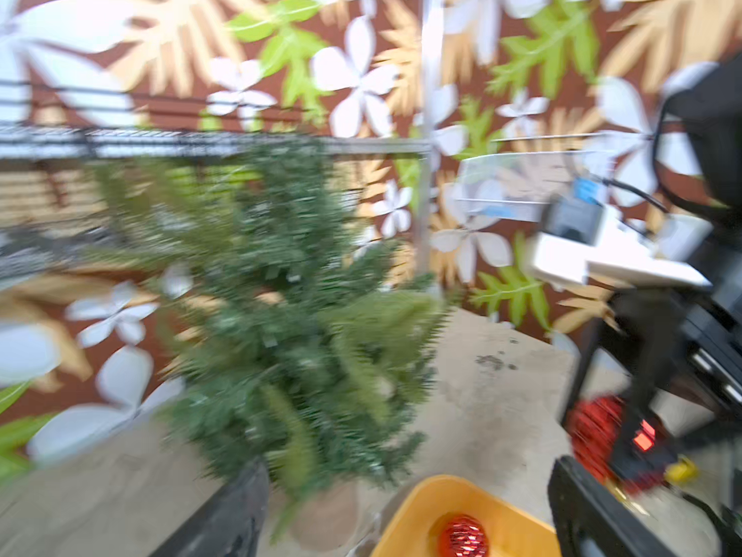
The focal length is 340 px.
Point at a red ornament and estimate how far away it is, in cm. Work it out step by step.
Location: (461, 543)
Edge pixels: (438, 554), (488, 544)
Span in the image = √((488 - 438)² + (554 - 544)²) = 51 px
Real span ≈ 5.1 cm
Distance = focal length × real span / span in the image = 340 × 5.1 / 51 = 34.0 cm
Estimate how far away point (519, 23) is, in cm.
69.5
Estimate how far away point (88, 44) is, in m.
0.410
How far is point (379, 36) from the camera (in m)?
0.724
